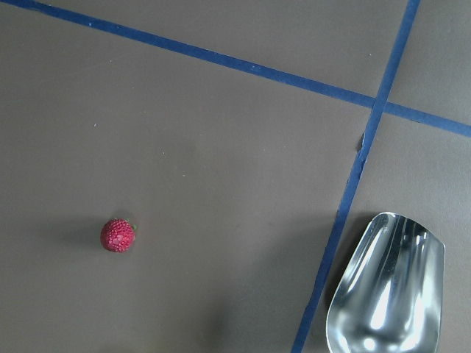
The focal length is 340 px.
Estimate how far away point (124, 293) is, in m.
0.345
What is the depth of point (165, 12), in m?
0.324
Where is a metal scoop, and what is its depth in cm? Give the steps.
Position in the image: (385, 310)
Endpoints: (340, 281), (442, 286)
Span in the image = √((442 − 340)² + (286 − 281)²) = 102 px
Real span ≈ 9.0 cm
Depth = focal length × real span ÷ span in the image = 340 × 9.0 ÷ 102 = 30.0 cm
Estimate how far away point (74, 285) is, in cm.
34.9
